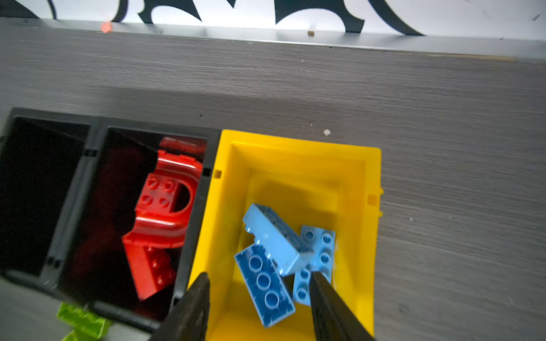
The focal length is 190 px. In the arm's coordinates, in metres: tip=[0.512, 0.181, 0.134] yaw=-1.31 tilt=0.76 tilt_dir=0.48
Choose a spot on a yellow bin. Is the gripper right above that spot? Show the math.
Yellow bin: at (317, 181)
Where the gripper would land: (275, 261)
Offset right in the picture ~ 0.042 m
Offset up in the picture ~ 0.068 m
Picture right, in the arm's axes = (cos(yaw), sin(yaw)) = (cos(-1.31), sin(-1.31)) = (0.258, -0.966)
Picture up, in the arm's axes = (-sin(yaw), cos(yaw)) = (0.966, 0.258)
Move = offset right * picture right + offset up * picture up = 0.042 * (0.258, -0.966) + 0.068 * (0.966, 0.258) = (0.077, -0.023) m
New position = tip + move = (0.512, 0.181) + (0.077, -0.023) = (0.589, 0.158) m
Distance to move = sqrt(0.077**2 + (-0.023)**2) = 0.080 m
Lined up (within 0.02 m)? 0.080 >= 0.02, so no
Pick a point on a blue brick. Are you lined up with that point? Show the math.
Blue brick: at (268, 291)
Where the gripper would land: (275, 261)
Offset right in the picture ~ -0.009 m
Offset up in the picture ~ -0.027 m
Picture right, in the arm's axes = (cos(yaw), sin(yaw)) = (cos(-1.31), sin(-1.31)) = (0.258, -0.966)
Picture up, in the arm's axes = (-sin(yaw), cos(yaw)) = (0.966, 0.258)
Move = offset right * picture right + offset up * picture up = -0.009 * (0.258, -0.966) + (-0.027) * (0.966, 0.258) = (-0.028, 0.002) m
New position = tip + move = (0.512, 0.181) + (-0.028, 0.002) = (0.484, 0.183) m
Distance to move = sqrt((-0.028)**2 + 0.002**2) = 0.028 m
Lined up (within 0.02 m)? 0.028 >= 0.02, so no
